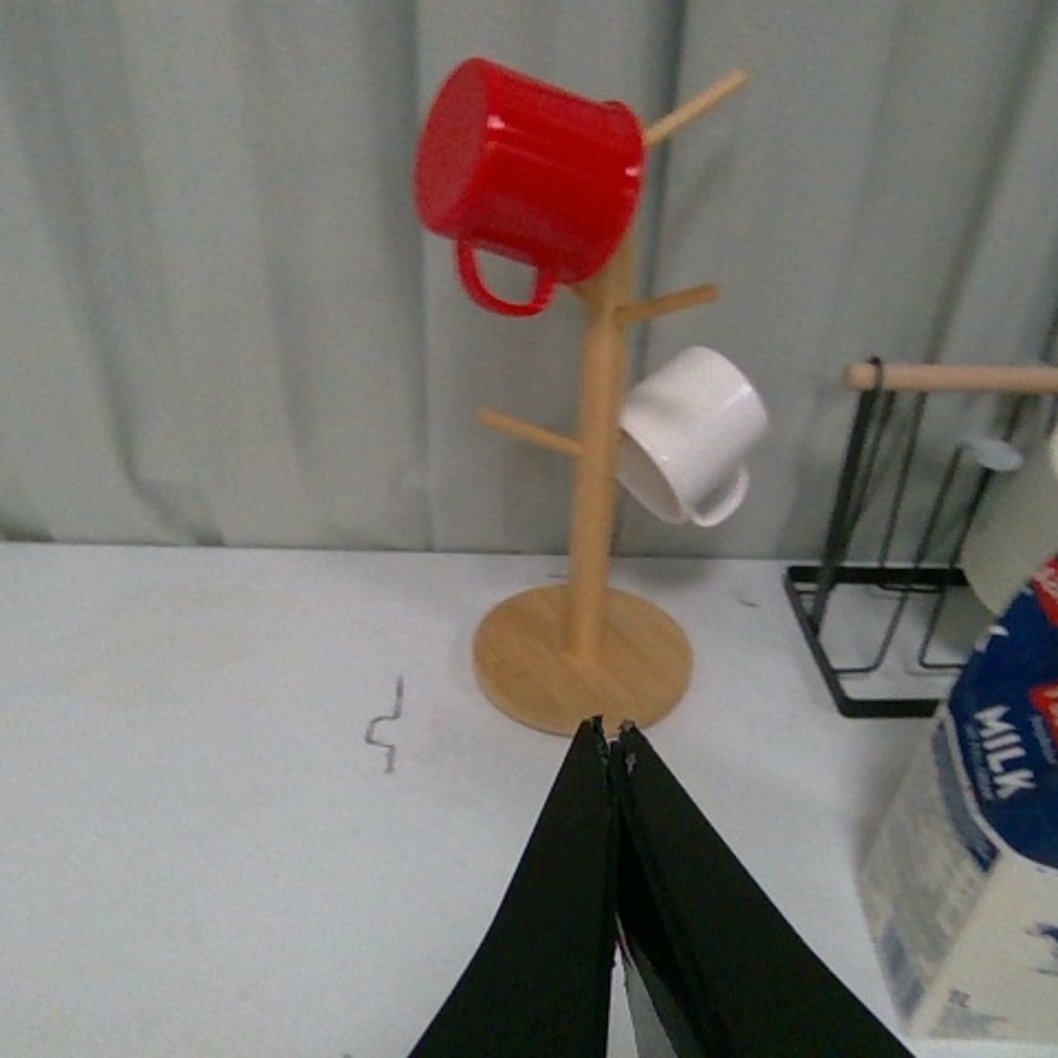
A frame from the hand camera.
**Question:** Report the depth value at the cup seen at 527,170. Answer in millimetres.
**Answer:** I'd say 321 mm.

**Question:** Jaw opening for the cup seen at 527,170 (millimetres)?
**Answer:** My estimate is 89 mm.

